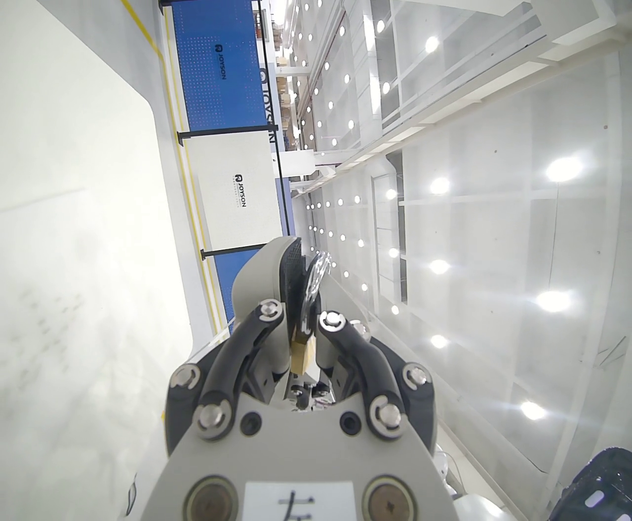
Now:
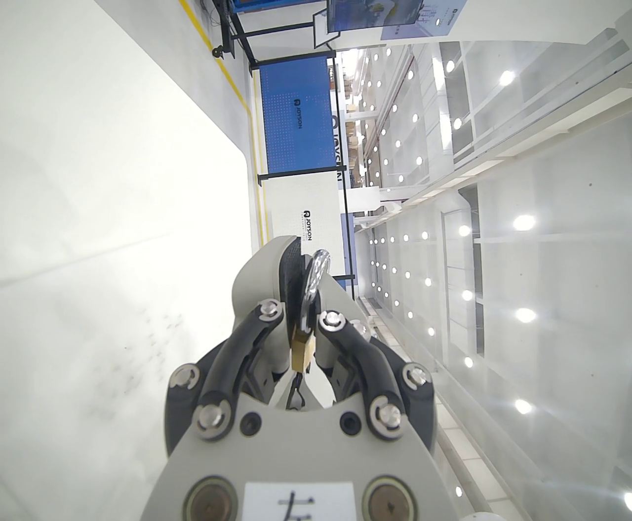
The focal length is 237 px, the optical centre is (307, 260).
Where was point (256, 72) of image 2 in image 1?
[168, 9]
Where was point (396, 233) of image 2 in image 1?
[331, 197]
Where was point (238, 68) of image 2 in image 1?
[145, 4]
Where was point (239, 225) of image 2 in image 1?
[150, 189]
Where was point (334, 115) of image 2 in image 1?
[262, 68]
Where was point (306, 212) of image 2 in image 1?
[237, 176]
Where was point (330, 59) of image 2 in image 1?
[255, 2]
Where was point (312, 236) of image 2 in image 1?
[246, 202]
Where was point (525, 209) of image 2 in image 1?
[441, 174]
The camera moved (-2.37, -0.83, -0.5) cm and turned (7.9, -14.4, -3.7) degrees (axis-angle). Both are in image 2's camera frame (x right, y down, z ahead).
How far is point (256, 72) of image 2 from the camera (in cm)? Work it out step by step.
Match in image 1: (168, 9)
Lens distortion: too large to triangulate
Depth ≈ 286.8 cm
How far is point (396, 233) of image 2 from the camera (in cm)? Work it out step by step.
Match in image 1: (331, 197)
Lens distortion: small
With the camera's turn undone = (331, 197) rotated by (-7.9, 14.4, 3.7) degrees = (396, 232)
Disparity in y = 232 - 233 = -1 px, too small to triangulate
Depth ≈ 737.9 cm
